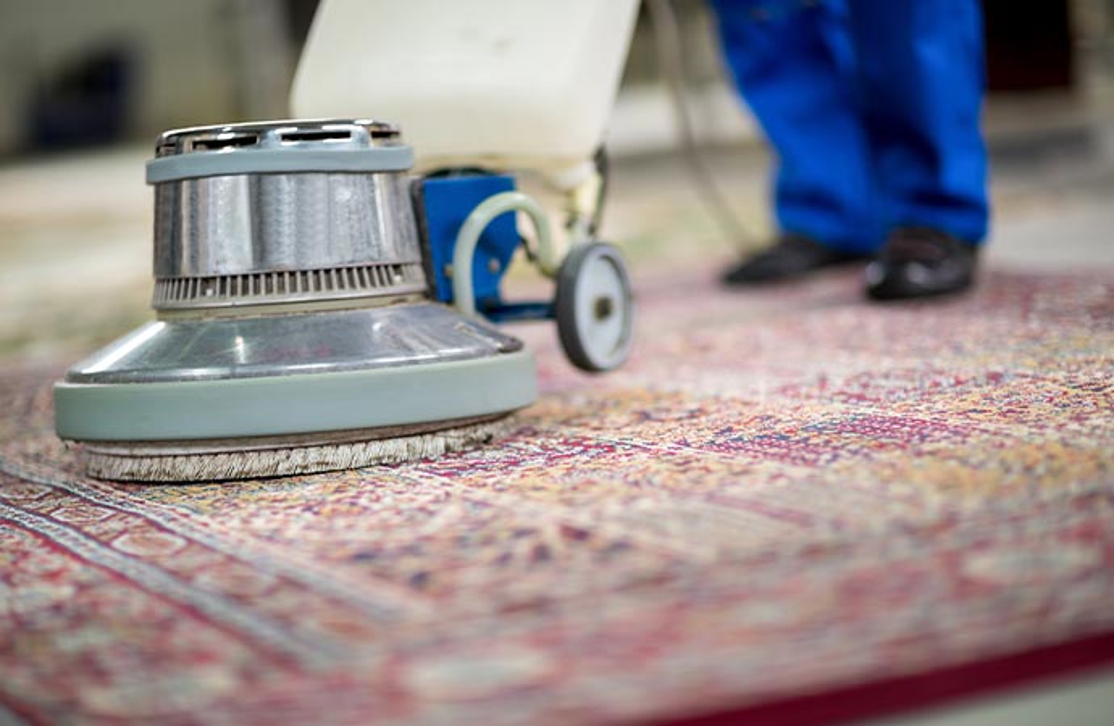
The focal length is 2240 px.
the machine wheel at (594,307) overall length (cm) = 12.9
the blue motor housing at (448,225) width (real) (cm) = 8.8
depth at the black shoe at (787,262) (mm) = 3308
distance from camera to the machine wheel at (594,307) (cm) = 223.6
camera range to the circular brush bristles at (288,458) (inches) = 78.7
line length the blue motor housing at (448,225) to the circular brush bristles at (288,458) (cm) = 32.4
